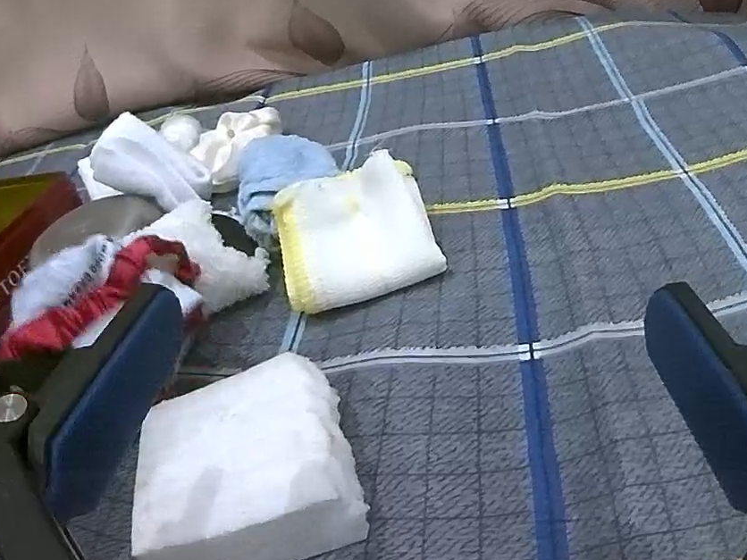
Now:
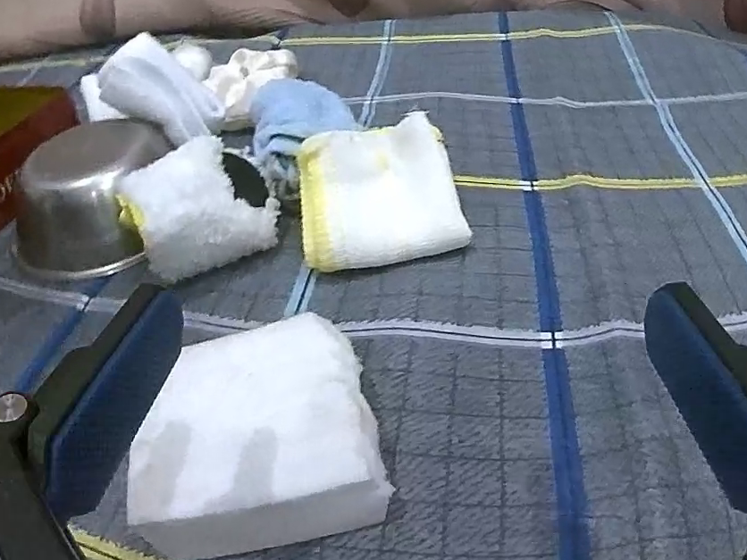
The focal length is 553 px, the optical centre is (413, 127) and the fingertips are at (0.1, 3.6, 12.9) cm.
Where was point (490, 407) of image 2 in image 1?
[467, 424]
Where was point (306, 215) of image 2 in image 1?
[287, 263]
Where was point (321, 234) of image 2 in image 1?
[301, 279]
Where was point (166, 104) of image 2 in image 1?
[153, 177]
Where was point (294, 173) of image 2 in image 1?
[274, 226]
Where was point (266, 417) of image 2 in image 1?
[248, 450]
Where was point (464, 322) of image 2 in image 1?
[442, 345]
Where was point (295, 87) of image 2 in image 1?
[273, 143]
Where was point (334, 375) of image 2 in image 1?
[307, 407]
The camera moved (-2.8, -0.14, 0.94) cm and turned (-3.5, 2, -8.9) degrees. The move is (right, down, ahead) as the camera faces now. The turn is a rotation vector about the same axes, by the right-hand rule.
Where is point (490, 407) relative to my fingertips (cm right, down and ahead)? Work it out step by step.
In image 1: (467, 424)
Lens distortion: too large to triangulate
Depth ≈ 16.6 cm
Right of the camera ≈ 2.5 cm
Down from the camera ≈ 9.3 cm
From the fingertips = (right, down, depth) − fingertips = (2.5, 9.3, 16.6) − (0.1, 3.6, 12.9) = (2.4, 5.7, 3.7) cm
Between the fingers? no
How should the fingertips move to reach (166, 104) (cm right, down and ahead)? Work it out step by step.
In image 1: (153, 177)
Lens distortion: too large to triangulate
Depth ≈ 29.9 cm
Right of the camera ≈ -14.4 cm
Down from the camera ≈ -1.3 cm
From the fingertips = (right, down, depth) − fingertips = (-14.4, -1.3, 29.9) − (0.1, 3.6, 12.9) = (-14.5, -4.9, 17.0) cm
Between the fingers? no
